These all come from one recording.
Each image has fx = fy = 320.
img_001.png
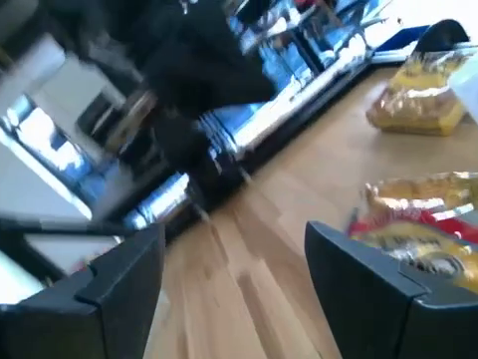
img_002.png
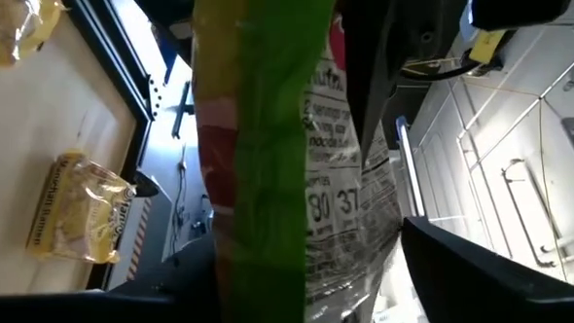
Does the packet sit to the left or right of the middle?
left

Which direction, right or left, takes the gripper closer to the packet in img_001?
right

